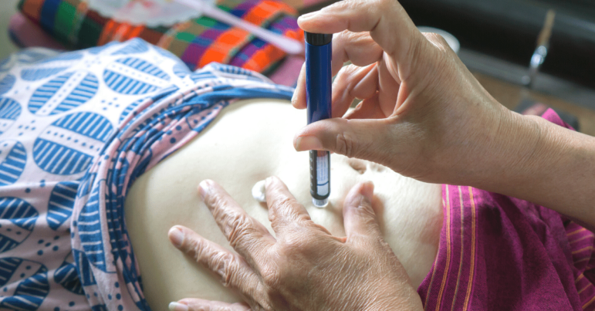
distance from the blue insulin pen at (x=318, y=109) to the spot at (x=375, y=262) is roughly 14 centimetres
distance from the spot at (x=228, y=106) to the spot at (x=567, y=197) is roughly 35 centimetres
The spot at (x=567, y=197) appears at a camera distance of 46 centimetres.
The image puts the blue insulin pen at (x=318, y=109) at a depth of 40 centimetres.
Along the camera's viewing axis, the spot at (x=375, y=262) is 41 centimetres out.
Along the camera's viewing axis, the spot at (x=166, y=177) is 48 centimetres out.
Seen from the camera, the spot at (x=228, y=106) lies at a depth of 54 centimetres.
